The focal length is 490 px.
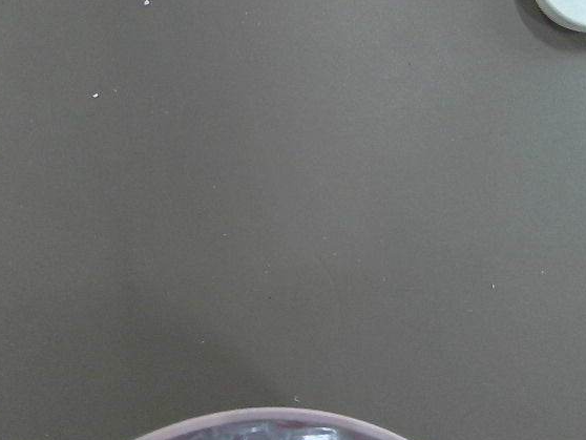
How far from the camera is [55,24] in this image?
0.886ft

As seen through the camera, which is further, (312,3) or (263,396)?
(312,3)

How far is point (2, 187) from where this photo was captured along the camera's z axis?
245 mm

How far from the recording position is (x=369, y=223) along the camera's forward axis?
0.27 metres

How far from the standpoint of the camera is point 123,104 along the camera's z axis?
26.6 centimetres

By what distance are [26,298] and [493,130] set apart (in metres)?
0.28

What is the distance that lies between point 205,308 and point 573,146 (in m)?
0.24

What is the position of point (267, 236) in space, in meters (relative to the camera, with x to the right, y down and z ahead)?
(-0.014, 0.009, 0.262)

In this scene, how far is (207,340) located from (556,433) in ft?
0.63

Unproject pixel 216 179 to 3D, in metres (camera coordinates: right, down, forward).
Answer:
(-0.041, -0.022, 0.264)

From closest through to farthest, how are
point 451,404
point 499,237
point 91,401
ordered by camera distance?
point 91,401 → point 451,404 → point 499,237

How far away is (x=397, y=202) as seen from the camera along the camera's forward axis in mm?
278

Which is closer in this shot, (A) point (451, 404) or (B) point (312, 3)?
(A) point (451, 404)

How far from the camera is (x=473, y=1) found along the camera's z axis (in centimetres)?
32.0

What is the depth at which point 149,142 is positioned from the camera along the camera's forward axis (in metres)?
0.26

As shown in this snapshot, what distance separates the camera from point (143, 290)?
24.5 centimetres

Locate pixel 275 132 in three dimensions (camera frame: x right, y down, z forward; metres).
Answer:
(-0.010, -0.049, 0.276)

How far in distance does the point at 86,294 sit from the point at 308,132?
0.15 meters

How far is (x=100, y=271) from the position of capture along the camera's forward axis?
0.24 metres

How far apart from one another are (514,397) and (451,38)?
216 mm

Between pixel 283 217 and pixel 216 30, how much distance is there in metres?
0.12

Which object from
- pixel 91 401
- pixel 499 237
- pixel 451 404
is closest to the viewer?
pixel 91 401

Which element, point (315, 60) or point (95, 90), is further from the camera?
point (315, 60)
